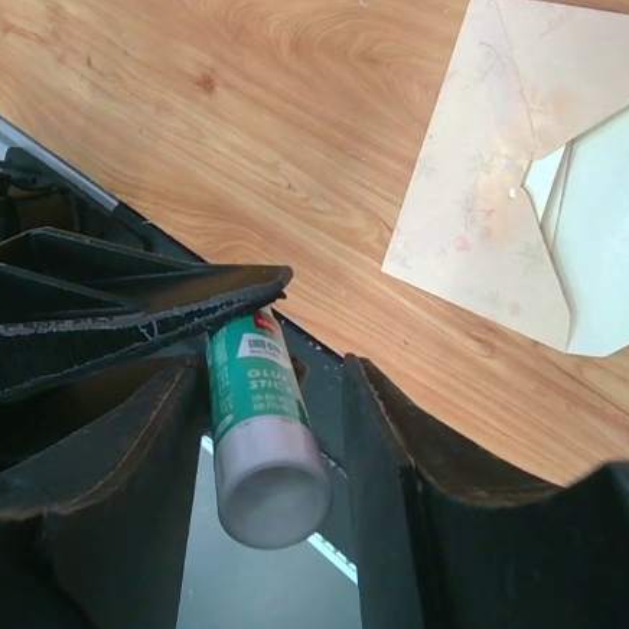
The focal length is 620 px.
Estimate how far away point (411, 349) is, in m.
0.37
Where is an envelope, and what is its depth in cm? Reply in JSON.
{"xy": [597, 215], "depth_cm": 30.4}
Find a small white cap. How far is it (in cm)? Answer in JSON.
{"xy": [274, 489], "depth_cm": 10.6}
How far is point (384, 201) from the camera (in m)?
0.37
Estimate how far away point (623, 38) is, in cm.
28.6
